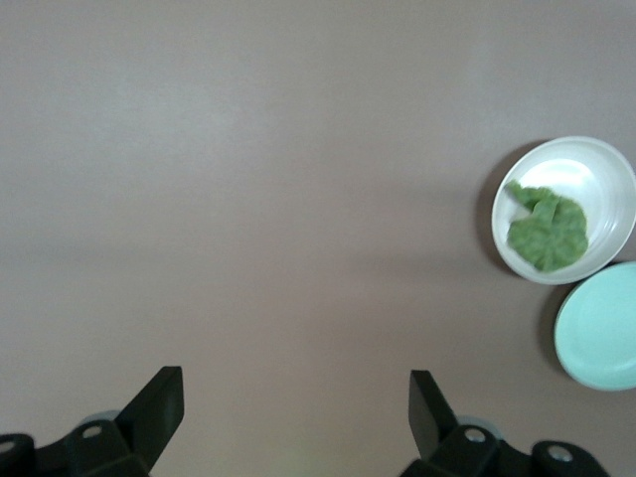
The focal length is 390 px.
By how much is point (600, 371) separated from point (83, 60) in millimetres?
851

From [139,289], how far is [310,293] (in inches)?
9.80

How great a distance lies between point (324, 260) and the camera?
0.55 metres

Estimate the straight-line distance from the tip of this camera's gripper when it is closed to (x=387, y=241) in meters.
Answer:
0.40

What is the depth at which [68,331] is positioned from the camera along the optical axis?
572 millimetres

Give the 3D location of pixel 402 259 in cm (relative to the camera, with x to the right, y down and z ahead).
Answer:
(11.7, 2.4, 55.1)

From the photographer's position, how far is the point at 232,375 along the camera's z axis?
590 millimetres

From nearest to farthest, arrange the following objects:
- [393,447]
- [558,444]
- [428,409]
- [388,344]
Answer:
[558,444]
[428,409]
[388,344]
[393,447]

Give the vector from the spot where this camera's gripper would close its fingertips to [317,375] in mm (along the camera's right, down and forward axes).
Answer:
(5, 141, 426)

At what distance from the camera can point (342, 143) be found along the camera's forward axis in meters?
0.52

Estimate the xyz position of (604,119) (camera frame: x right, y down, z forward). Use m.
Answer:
(0.379, -0.165, 0.510)

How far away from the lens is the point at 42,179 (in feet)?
1.71

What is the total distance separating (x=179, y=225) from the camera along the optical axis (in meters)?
0.54

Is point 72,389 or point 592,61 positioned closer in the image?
point 592,61

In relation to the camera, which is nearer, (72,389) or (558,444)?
(558,444)

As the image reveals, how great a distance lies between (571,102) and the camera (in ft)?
1.66

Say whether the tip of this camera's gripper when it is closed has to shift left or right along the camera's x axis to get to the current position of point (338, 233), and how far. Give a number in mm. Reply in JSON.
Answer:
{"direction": "right", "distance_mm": 35}

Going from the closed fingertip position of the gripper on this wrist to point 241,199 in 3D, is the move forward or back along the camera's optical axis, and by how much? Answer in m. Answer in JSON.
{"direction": "forward", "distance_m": 0.366}

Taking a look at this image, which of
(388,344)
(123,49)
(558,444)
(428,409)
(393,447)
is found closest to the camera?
(558,444)

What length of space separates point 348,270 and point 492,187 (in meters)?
0.23

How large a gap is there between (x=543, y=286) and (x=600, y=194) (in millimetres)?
148

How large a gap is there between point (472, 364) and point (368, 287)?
0.677 ft

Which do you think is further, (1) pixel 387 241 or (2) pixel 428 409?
(1) pixel 387 241

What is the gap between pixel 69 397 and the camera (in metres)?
0.60

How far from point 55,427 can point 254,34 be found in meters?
0.67

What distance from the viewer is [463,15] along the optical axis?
0.48 m

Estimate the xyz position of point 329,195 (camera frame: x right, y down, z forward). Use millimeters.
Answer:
(11, -65, 530)
